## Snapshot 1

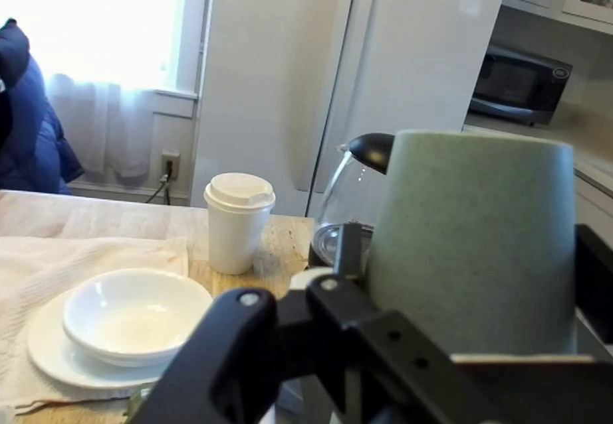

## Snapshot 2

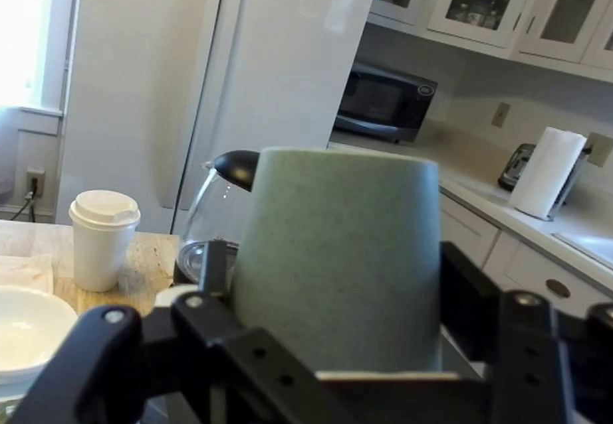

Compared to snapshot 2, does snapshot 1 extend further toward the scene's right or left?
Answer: left
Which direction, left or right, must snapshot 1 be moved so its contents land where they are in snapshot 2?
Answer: left
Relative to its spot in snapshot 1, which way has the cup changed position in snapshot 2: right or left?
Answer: left
